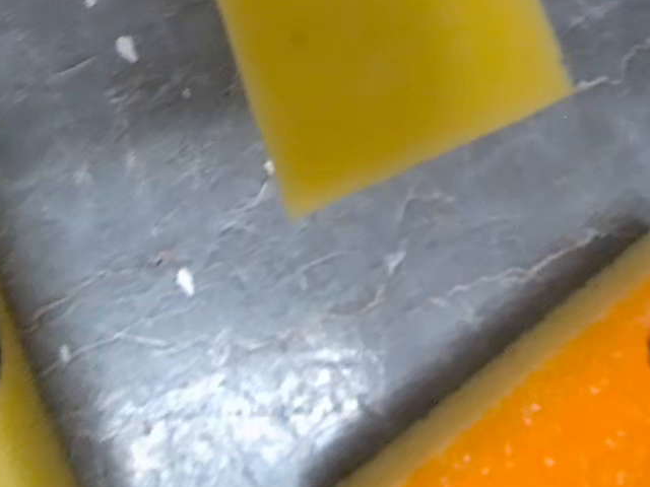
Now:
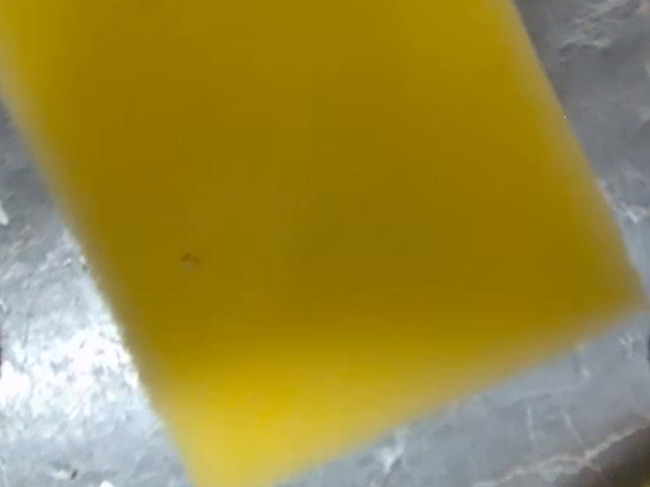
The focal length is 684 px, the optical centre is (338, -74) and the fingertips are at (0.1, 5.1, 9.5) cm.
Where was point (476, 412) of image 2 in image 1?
[456, 230]
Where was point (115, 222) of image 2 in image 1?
[255, 6]
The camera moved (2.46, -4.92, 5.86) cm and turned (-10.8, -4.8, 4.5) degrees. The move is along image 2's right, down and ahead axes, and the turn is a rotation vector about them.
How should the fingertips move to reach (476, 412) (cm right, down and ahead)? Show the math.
In image 1: (456, 230)
Lens distortion: small
With the camera's turn undone = (456, 230) rotated by (10.8, 4.8, -4.5) degrees = (525, 78)
Shift in y = 78 - 412 = -334 px
Pixels from centre = 78 - (-74) = 152 px
Depth = (focal length * move down - pixels from centre * move ahead) / shift = (684 * (-4.92) - 152 * 5.86) / (-334) = (-3365.28 - 890.72) / (-334) = -4256 / (-334) = 12.7 cm
Right of the camera ~ 2.6 cm
Down from the camera ~ 8.4 cm
Offset = (right, down, depth) - fingertips = (2.6, 8.4, 12.7) - (0.1, 5.1, 9.5) = (2.5, 3.3, 3.2) cm
Between the fingers? no
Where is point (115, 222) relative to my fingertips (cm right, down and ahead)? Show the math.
In image 1: (255, 6)
Lens distortion: small
With the camera's turn undone = (255, 6) rotated by (10.8, 4.8, -4.5) degrees = (314, -119)
Shift in y = -119 - 222 = -341 px
Pixels from centre = -119 - (-74) = -45 px
Depth = (focal length * move down - pixels from centre * move ahead) / shift = (684 * (-4.92) - (-45) * 5.86) / (-341) = (-3365.28 - (-263.7)) / (-341) = -3101.58 / (-341) = 9.1 cm
Right of the camera ~ -3.0 cm
Down from the camera ~ 3.7 cm
Offset = (right, down, depth) - fingertips = (-3.0, 3.7, 9.1) - (0.1, 5.1, 9.5) = (-3.1, -1.4, -0.4) cm
Between the fingers? maybe
